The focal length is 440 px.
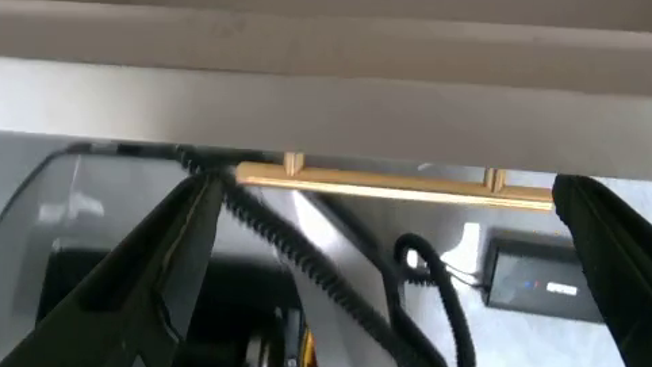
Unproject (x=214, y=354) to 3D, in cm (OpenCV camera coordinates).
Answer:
(-13.1, 20.2, 53.1)

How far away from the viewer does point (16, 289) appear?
492mm

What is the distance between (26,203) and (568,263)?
0.690 meters

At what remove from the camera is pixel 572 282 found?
0.642 meters

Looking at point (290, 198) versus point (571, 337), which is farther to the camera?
point (571, 337)

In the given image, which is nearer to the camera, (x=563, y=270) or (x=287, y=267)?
(x=287, y=267)

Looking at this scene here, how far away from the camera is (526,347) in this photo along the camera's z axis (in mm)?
717

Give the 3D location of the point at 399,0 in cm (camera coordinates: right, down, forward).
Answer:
(4.4, -10.7, 25.9)

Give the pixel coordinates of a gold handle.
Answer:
(332, 182)

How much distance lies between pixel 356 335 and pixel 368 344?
0.056 ft

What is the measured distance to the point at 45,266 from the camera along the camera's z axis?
48.4cm

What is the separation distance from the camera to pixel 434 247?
2.220 feet

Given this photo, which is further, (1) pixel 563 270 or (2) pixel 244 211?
(1) pixel 563 270

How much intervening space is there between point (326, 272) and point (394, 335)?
0.101 meters

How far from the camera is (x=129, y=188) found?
45.3 centimetres

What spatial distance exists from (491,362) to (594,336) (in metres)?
0.173

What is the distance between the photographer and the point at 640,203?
63.2 cm

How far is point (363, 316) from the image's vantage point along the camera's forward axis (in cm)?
43.7
